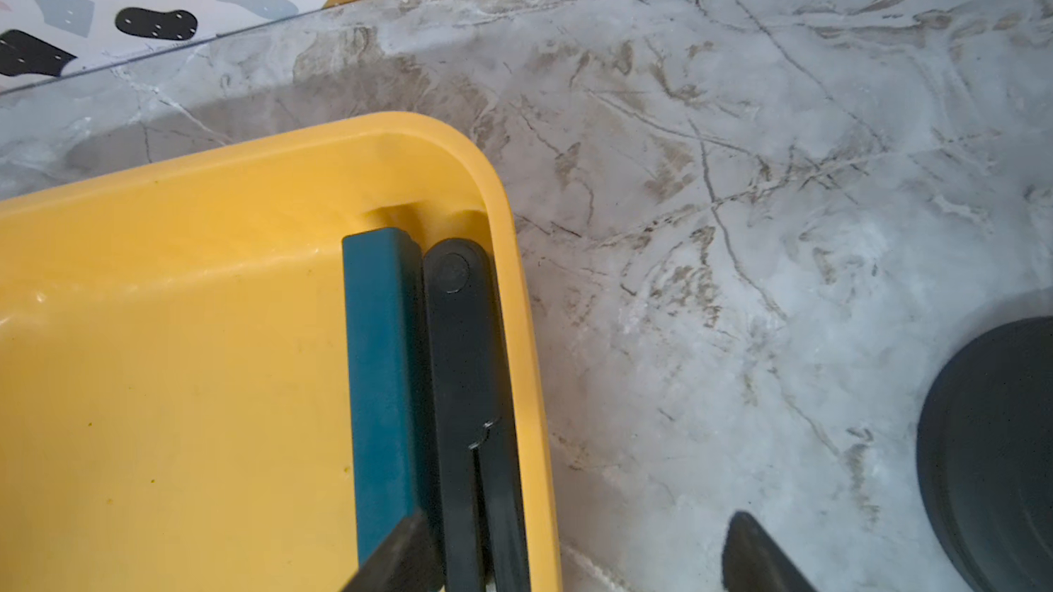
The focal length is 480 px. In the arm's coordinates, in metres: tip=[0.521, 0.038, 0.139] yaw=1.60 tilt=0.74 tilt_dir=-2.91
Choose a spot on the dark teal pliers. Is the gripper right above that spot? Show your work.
Dark teal pliers: at (462, 373)
Where the gripper would land: (629, 468)
Error right in the picture: about -0.065 m
Error up in the picture: about 0.036 m
Picture right, in the arm's axes = (cos(yaw), sin(yaw)) = (cos(1.60), sin(1.60)) = (-0.029, 1.000)
Picture up, in the arm's axes = (-sin(yaw), cos(yaw)) = (-1.000, -0.029)
Move = error right * picture right + error up * picture up = -0.065 * (-0.029, 1.000) + 0.036 * (-1.000, -0.029) = (-0.034, -0.066) m
Target = tip + move = (0.521, 0.038) + (-0.034, -0.066) = (0.487, -0.028) m
Length of the move = sqrt((-0.034)^2 + (-0.066)^2) = 0.074 m
Lined up (within 0.02 m)? 0.074 >= 0.02, so no
